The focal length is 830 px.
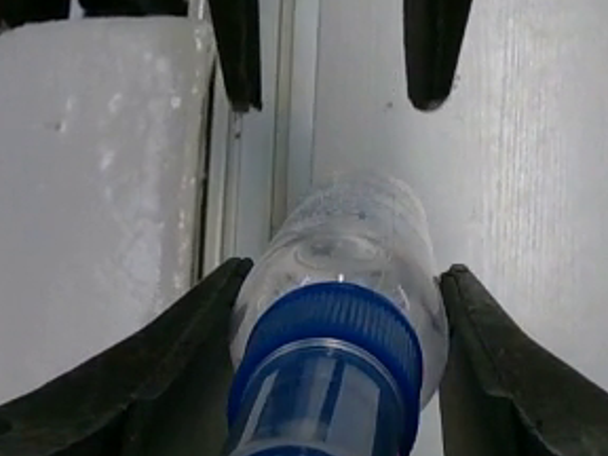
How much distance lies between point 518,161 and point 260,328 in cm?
38.7

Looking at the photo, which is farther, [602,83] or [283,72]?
[283,72]

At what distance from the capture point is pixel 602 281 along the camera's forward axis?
447 millimetres

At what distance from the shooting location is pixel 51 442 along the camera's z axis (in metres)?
0.074

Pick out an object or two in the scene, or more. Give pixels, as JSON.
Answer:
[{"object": "tiny clear blue-capped bottle", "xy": [319, 410]}]

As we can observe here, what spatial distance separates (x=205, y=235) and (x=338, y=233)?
1.258 ft

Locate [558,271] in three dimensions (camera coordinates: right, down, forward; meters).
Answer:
(0.141, 0.024, 0.453)

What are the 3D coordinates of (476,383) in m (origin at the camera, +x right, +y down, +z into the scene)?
(0.019, 0.017, 0.091)

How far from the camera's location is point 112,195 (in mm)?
503

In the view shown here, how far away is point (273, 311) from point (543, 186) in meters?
0.382

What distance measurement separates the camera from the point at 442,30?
0.138 meters

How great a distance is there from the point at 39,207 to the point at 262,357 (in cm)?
44.3

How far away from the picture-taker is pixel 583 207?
45.6 cm

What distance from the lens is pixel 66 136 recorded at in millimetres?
515

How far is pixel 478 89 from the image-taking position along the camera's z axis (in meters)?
0.478

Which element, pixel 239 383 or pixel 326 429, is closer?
pixel 326 429

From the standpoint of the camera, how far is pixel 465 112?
477 millimetres

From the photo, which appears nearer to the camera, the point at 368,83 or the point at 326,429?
the point at 326,429
